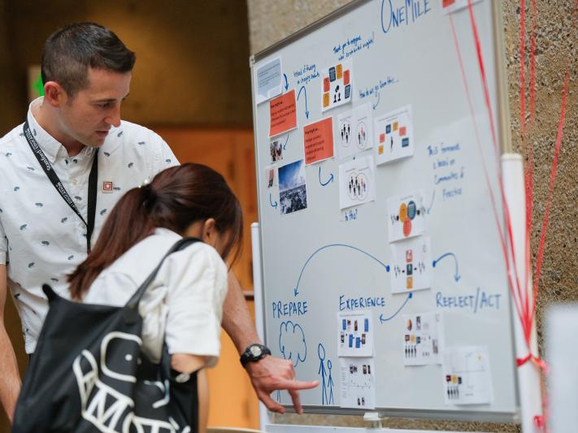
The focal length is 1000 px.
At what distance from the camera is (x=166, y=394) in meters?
2.17

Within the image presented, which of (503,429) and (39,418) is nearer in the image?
(39,418)

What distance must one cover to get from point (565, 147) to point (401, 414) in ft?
4.05

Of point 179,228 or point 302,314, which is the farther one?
point 302,314

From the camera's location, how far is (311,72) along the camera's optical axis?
3003 millimetres

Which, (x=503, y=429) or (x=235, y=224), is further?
(x=503, y=429)

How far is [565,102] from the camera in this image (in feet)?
10.9

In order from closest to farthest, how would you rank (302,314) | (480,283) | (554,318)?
(554,318), (480,283), (302,314)

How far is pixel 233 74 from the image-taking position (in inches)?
239

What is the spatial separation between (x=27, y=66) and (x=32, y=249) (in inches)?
114

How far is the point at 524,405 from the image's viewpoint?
2.18 m

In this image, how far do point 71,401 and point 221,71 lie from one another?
163 inches

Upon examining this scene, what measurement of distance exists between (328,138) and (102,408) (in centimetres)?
114

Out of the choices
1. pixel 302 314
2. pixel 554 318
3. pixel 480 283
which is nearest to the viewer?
pixel 554 318

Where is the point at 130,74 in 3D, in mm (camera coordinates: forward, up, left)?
(2844, 406, 453)

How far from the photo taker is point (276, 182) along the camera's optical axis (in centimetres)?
317

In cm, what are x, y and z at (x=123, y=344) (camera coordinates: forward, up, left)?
(213, -27, 35)

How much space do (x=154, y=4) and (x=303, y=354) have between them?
335cm

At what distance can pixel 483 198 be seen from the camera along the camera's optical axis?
233 cm

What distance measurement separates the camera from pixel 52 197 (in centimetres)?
288

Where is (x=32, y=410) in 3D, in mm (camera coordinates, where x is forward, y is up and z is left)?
(2112, -413, 544)

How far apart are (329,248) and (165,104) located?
10.7 ft

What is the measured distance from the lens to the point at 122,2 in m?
5.75
